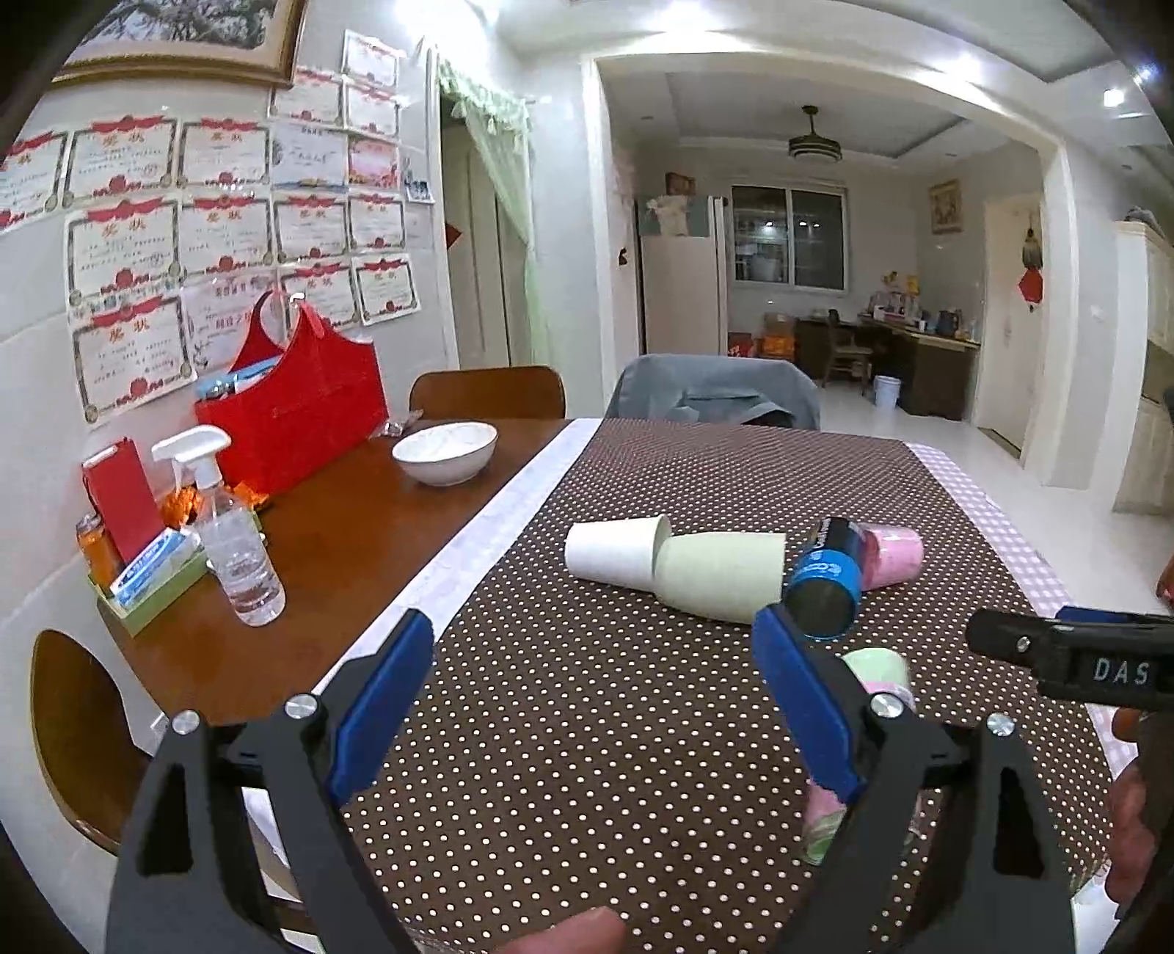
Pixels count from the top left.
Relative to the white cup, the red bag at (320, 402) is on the left in the image.
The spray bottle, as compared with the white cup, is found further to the left in the image.
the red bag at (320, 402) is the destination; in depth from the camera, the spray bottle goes farther
